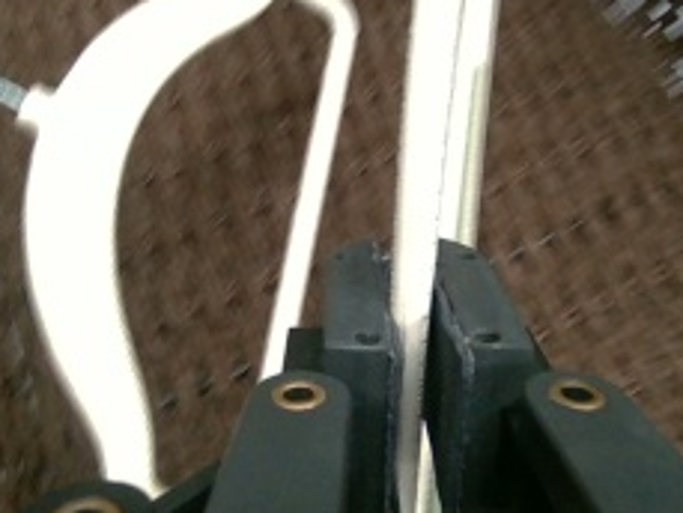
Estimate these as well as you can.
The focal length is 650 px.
camera to the surface at (657, 380) distance pls Answer: 0.202 m or so.
camera to the surface at (338, 99) distance pls Answer: 0.236 m or so.
camera to the surface at (669, 108) distance pls Answer: 0.238 m or so.
camera to the surface at (129, 493) distance pls Answer: 0.060 m or so.
camera to the surface at (37, 73) distance pls Answer: 0.236 m or so.
